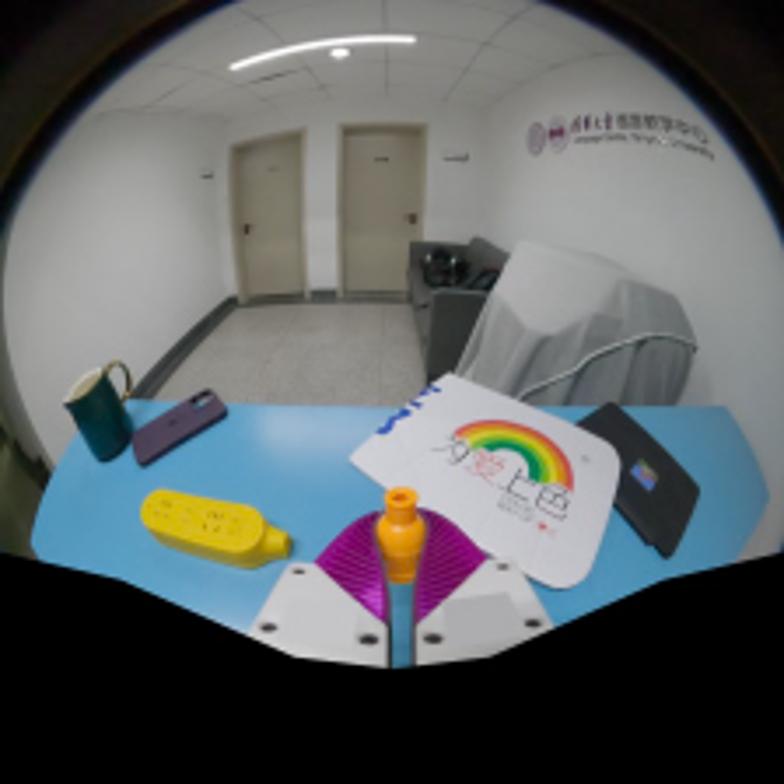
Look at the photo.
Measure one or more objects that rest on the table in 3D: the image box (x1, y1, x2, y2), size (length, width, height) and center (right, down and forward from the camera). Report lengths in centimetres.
1. yellow bottle: [140, 490, 290, 567], [17.1, 5.6, 3.4], [-17.4, 13.5, 23.2] cm

